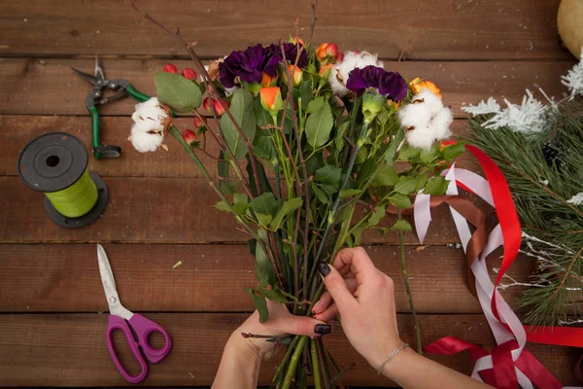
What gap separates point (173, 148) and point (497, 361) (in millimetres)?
606

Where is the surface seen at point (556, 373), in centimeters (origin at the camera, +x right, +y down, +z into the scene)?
(41, 27, 72)

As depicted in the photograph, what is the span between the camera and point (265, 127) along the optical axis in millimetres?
423

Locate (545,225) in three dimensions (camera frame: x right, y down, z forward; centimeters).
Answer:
(40, 5, 73)

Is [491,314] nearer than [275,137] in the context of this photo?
No

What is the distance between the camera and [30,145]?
65 cm

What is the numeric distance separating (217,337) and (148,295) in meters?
0.13

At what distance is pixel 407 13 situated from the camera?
89cm

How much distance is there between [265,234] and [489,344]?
443 millimetres

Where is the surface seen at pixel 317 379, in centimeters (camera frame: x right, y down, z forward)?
(3, 22, 55)

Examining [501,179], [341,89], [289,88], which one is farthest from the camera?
[501,179]

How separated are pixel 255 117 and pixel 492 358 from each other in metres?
0.50

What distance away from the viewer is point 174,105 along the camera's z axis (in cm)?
45

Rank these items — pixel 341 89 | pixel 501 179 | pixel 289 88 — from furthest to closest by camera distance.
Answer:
pixel 501 179
pixel 341 89
pixel 289 88

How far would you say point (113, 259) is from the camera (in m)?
0.75

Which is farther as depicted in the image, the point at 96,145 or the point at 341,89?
the point at 96,145

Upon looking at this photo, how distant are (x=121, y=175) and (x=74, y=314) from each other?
233 mm

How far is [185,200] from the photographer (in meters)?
0.78

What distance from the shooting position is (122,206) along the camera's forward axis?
775 millimetres

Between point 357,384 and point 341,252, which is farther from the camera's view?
point 357,384

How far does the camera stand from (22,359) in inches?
28.1

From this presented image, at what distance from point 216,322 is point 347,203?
1.19ft

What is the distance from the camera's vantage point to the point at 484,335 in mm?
737
